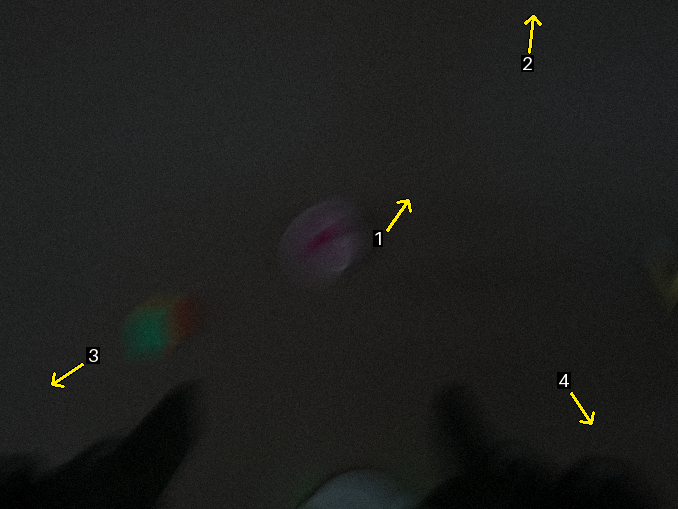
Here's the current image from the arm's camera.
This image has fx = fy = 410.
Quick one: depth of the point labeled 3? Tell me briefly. It's about 68.6 centimetres away.
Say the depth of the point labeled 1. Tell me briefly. Roughly 59.7 centimetres from the viewpoint.
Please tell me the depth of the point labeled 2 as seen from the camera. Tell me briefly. 53.5 centimetres or so.
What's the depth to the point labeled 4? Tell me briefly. About 67.6 centimetres.
